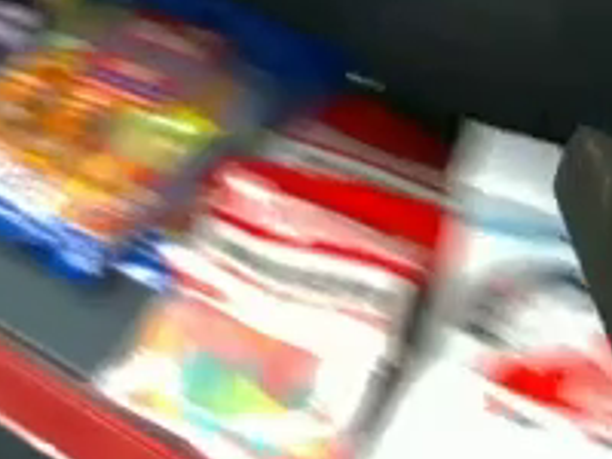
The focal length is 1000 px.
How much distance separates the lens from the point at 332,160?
0.604 metres

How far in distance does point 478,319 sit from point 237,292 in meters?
0.113

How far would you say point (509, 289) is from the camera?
20.20 inches

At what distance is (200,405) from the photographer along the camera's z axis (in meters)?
0.482

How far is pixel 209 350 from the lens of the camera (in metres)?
0.498

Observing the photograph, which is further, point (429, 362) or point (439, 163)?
point (439, 163)

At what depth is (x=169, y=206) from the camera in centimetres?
56.0

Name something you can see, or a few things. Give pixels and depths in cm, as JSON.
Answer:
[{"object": "candy packets", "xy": [62, 139], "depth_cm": 56.9}]

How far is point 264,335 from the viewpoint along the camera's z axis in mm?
498

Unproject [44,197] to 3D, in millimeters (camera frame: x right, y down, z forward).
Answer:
(-140, -17, 535)

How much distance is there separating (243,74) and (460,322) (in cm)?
21.5

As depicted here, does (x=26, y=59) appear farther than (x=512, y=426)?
Yes

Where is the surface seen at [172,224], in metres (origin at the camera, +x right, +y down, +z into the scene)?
(-0.073, -0.002, 0.559)

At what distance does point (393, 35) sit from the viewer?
649mm

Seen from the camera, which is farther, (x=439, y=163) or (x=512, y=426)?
(x=439, y=163)

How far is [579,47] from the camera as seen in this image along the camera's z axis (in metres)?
0.602

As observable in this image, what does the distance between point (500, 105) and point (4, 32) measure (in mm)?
322

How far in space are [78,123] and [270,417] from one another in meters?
0.214
